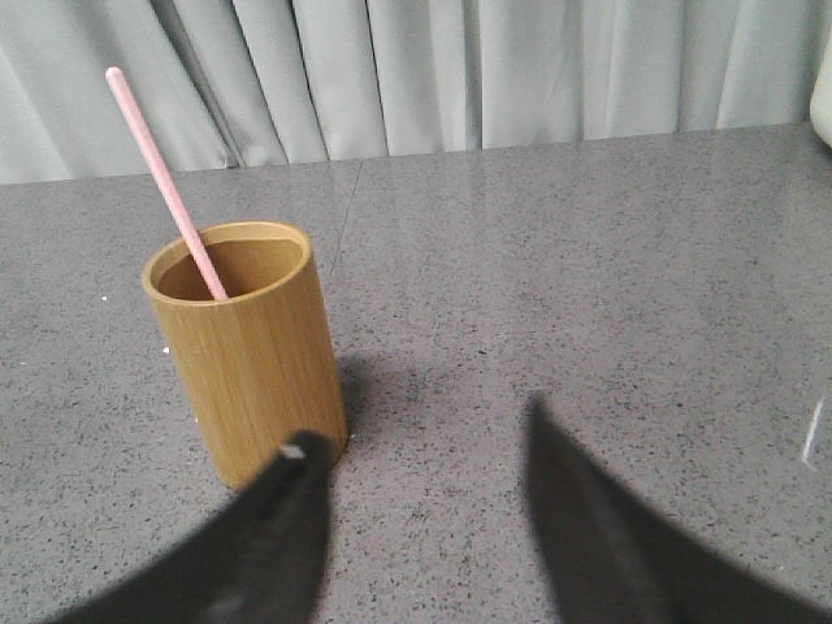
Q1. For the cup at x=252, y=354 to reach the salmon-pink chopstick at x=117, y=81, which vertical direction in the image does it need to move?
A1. up

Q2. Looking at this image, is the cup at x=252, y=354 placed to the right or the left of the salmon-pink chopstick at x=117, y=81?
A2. right

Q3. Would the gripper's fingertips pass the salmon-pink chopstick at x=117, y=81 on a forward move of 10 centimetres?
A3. no

